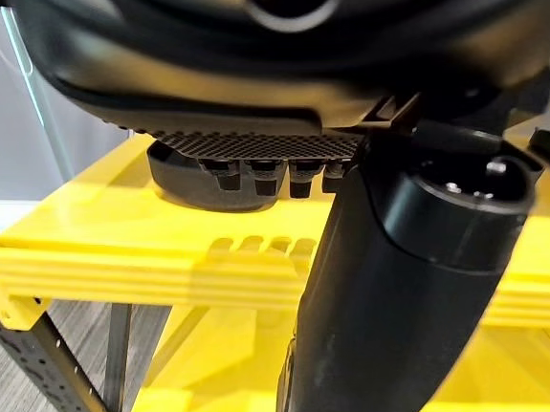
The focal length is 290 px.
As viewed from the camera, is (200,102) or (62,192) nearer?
(200,102)

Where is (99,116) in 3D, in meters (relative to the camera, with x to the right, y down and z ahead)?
(-0.040, -0.020, 0.067)

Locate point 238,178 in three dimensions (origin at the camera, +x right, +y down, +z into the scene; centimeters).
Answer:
(-1.9, -1.4, 15.0)

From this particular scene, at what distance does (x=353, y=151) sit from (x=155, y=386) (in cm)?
55.7

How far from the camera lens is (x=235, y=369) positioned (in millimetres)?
510

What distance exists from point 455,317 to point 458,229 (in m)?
0.023

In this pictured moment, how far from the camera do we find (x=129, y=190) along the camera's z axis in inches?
11.90

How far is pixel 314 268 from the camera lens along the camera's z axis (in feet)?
0.302

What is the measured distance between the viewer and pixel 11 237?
252 millimetres

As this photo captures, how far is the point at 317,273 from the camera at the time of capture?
88mm

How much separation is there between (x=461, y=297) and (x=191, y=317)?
60.0 centimetres

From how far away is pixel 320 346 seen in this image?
0.278 feet

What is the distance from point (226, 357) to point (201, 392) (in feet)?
0.217

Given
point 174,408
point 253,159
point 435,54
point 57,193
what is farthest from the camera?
point 174,408

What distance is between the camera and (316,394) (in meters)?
0.089

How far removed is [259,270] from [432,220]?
189 mm

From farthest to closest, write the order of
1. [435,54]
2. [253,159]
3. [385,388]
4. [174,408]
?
[174,408] → [253,159] → [385,388] → [435,54]

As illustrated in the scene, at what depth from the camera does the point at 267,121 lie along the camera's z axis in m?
0.067

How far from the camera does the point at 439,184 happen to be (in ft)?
0.195

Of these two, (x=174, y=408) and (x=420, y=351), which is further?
(x=174, y=408)

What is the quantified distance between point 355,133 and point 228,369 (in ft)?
1.791

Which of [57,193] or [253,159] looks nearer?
[253,159]

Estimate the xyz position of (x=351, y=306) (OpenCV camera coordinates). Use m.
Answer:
(0.021, 0.027, 0.076)
